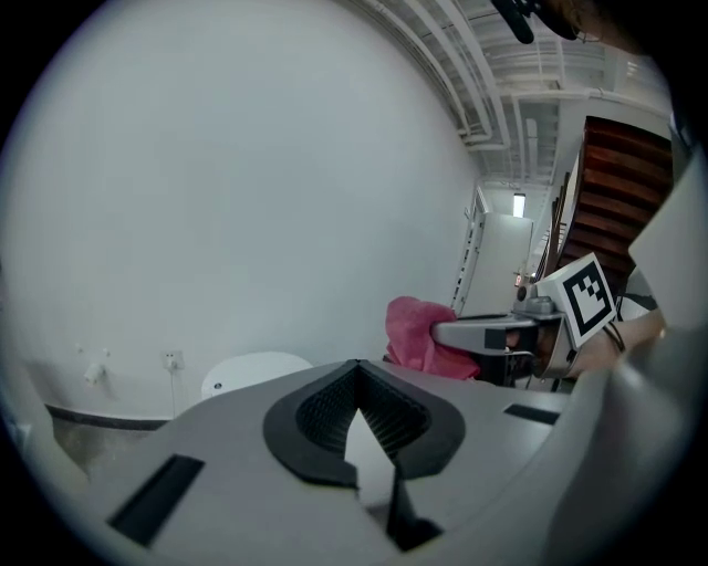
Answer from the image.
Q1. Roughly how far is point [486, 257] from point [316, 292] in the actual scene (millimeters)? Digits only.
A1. 3121

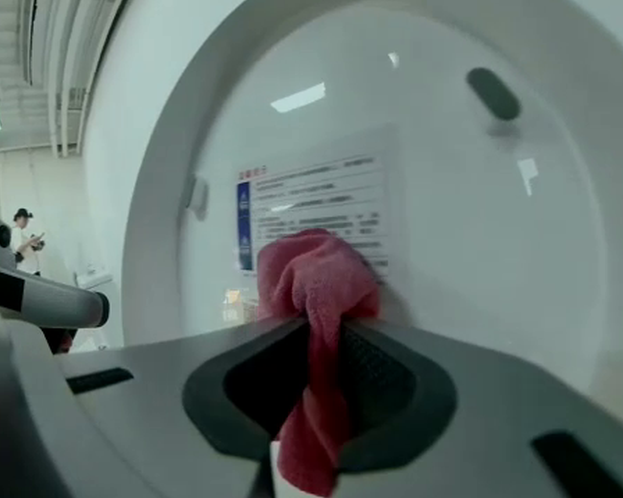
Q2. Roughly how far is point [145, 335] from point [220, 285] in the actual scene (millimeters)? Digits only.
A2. 124

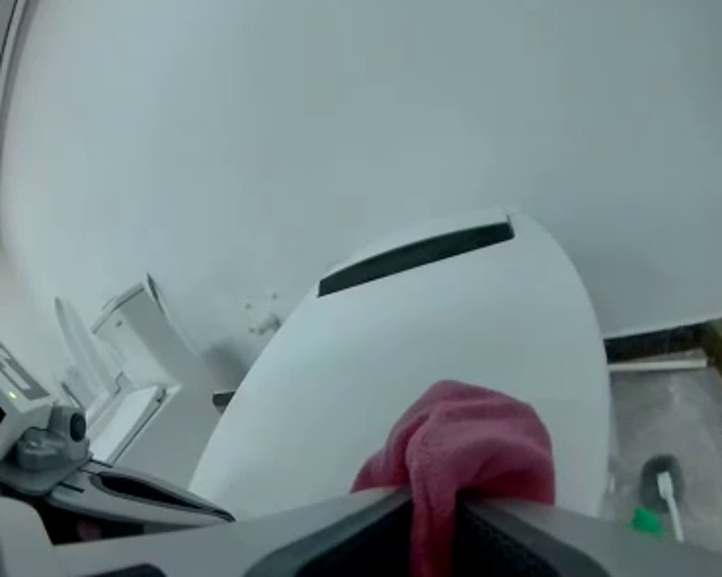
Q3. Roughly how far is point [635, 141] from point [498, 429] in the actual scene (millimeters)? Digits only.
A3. 660

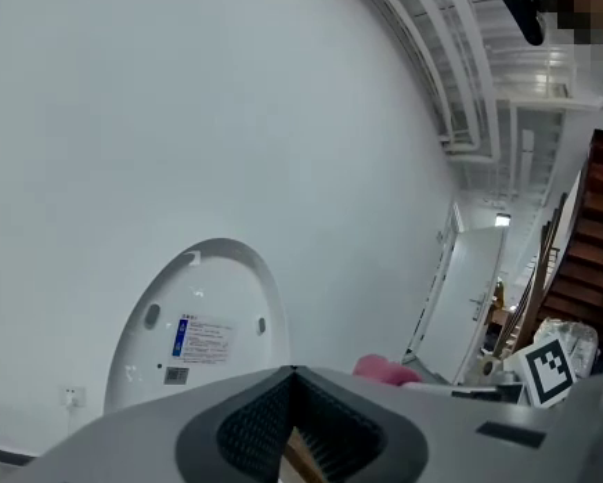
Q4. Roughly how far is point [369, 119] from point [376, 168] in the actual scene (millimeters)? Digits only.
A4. 236

